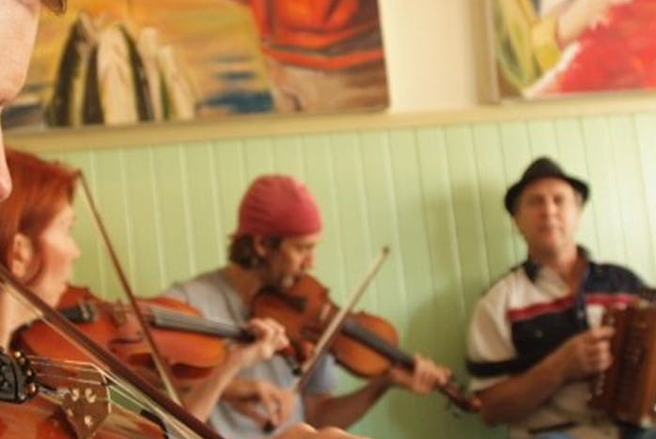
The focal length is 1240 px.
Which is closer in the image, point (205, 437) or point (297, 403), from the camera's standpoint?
point (205, 437)

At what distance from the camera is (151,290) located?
3.49 meters

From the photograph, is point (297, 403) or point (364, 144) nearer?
point (297, 403)

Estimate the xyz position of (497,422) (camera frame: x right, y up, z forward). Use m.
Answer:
(0.46, -0.55, 3.40)

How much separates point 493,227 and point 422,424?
2.04 feet

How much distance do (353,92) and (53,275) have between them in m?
1.38

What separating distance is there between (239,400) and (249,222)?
507 millimetres

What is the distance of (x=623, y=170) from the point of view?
12.7 feet

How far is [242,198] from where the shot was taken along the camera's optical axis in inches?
137

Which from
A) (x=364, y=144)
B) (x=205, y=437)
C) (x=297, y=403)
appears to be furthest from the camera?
(x=364, y=144)

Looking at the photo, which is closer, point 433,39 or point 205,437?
point 205,437

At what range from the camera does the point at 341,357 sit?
330cm

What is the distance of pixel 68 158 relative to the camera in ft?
11.3

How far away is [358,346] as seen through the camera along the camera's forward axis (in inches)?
131

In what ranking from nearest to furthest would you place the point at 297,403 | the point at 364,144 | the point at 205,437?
the point at 205,437
the point at 297,403
the point at 364,144

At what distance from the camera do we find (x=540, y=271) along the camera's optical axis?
3527 millimetres

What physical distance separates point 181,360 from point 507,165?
4.36 ft

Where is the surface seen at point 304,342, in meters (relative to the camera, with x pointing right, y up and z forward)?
(-0.06, -0.32, 3.18)

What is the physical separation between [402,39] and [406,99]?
0.59 feet

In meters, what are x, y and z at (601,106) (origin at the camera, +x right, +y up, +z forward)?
(0.84, 0.35, 3.85)

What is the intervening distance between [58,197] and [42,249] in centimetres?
13

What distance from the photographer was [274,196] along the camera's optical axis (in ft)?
10.6

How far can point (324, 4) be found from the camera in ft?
11.9
